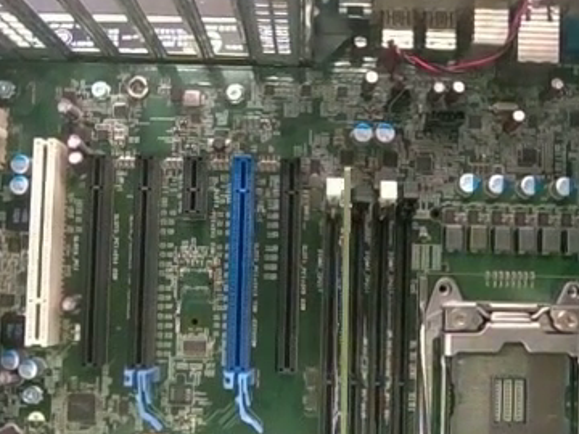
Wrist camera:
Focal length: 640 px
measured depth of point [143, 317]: 26.6 centimetres
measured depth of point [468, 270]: 27.1 centimetres
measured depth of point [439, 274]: 27.1 centimetres
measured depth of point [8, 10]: 24.0 centimetres
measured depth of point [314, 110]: 28.1 centimetres
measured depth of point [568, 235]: 26.6 centimetres
